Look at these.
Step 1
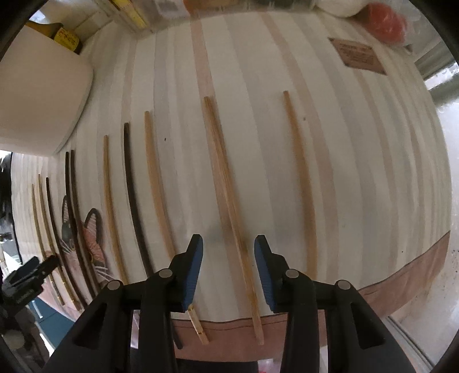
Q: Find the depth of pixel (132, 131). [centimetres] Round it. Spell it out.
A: Fifteen centimetres
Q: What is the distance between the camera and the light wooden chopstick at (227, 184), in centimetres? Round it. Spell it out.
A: Fourteen centimetres
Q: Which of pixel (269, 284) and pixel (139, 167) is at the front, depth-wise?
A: Pixel (269, 284)
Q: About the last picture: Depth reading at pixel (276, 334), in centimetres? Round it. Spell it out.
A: Fourteen centimetres
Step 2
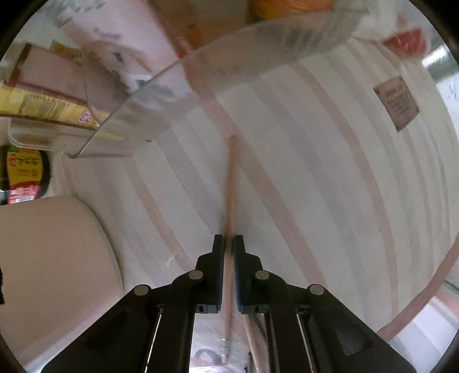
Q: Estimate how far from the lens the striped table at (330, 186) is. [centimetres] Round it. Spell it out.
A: Thirteen centimetres
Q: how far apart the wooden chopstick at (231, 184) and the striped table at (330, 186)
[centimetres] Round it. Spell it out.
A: Eight centimetres
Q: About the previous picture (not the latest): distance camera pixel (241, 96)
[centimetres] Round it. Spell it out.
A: Fourteen centimetres
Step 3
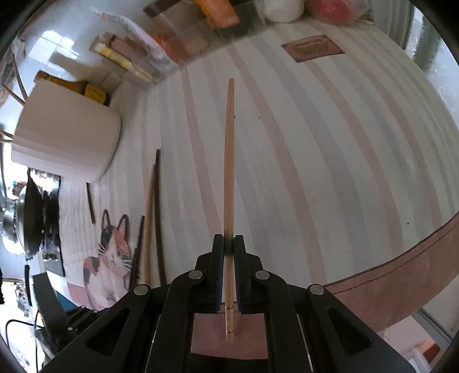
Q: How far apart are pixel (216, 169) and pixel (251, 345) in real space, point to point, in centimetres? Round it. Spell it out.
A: Twenty centimetres
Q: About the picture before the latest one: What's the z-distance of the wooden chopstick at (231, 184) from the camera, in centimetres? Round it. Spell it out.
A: Fourteen centimetres
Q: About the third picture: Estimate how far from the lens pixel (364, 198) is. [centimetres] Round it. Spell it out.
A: Twelve centimetres
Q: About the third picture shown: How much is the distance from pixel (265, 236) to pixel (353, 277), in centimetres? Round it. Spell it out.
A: Nine centimetres
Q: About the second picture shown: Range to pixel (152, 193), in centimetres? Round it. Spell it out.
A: Fifteen centimetres
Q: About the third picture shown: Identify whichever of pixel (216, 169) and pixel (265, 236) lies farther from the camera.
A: Pixel (216, 169)
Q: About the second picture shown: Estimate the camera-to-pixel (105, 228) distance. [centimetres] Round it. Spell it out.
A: Sixteen centimetres
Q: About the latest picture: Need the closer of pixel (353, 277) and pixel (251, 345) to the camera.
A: Pixel (353, 277)
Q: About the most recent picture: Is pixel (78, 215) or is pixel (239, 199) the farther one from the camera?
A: Pixel (78, 215)
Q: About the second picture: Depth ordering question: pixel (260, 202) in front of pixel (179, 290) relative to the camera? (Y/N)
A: N
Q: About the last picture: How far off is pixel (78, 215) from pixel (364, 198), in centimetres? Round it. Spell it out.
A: Fifty-four centimetres
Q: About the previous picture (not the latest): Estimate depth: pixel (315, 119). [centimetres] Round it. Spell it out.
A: Thirteen centimetres
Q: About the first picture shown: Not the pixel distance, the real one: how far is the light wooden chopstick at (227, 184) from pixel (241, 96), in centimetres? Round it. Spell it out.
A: Eight centimetres
